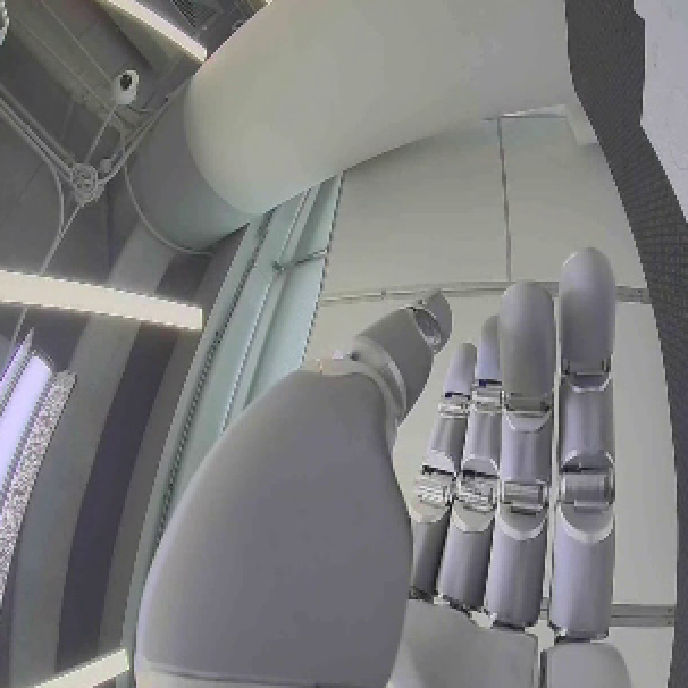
[request] Which one is farther, camera-wise: point (135, 450) or point (546, 200)?
[reply] Point (135, 450) is the farther one.
[request] What depth does the camera see point (330, 160) at? In feet, please.
[reply] Roughly 4.4 feet.
[request] distance camera point (101, 459)
In feet, please.
[reply] Maybe 4.6 feet.
[request] Find the depth of point (182, 164). In feet, please.
[reply] 4.7 feet or so.
[request] distance from camera to point (380, 87)? In feet, please.
[reply] Somewhere near 3.4 feet.
[request] Estimate the distance between the camera and point (493, 96). In feet, please.
[reply] Roughly 3.1 feet.
